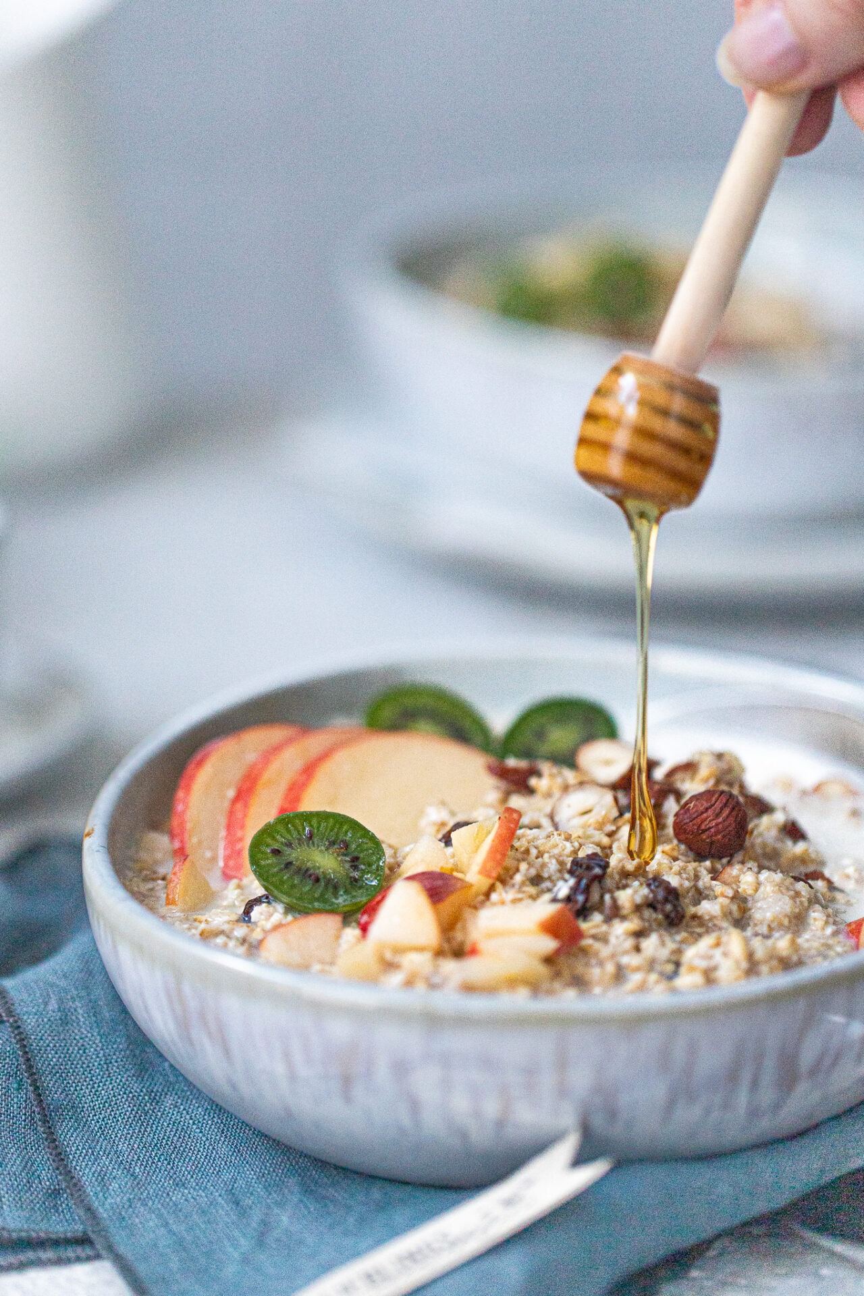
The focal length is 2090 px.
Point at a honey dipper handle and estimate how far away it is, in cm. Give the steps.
Position in the image: (727, 231)
Opposite edges: (672, 366), (784, 96)
Span in the image = √((784 - 672)² + (366 - 96)²) = 292 px
Real span ≈ 5.7 cm
Distance = focal length × real span / span in the image = 2090 × 5.7 / 292 = 40.8 cm
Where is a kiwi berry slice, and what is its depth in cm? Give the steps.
Position in the image: (318, 862)
Opposite edges: (249, 849), (383, 874)
Span in the image = √((383 - 249)² + (874 - 849)²) = 136 px
Real span ≈ 2.6 cm
Distance = focal length × real span / span in the image = 2090 × 2.6 / 136 = 40.0 cm
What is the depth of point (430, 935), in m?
0.371
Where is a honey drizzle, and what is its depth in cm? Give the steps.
Position in the image: (644, 577)
Opposite edges: (641, 502), (641, 859)
Span in the image = 859 - 502 = 357 px
Real span ≈ 7.2 cm
Distance = focal length × real span / span in the image = 2090 × 7.2 / 357 = 42.2 cm
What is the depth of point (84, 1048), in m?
0.420
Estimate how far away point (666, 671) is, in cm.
50.1
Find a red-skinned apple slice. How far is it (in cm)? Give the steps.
Position in the image: (394, 780)
Opposite edges: (285, 794), (490, 775)
Span in the image = √((490 - 285)² + (794 - 775)²) = 206 px
Real span ≈ 4.5 cm
Distance = focal length × real span / span in the image = 2090 × 4.5 / 206 = 45.7 cm
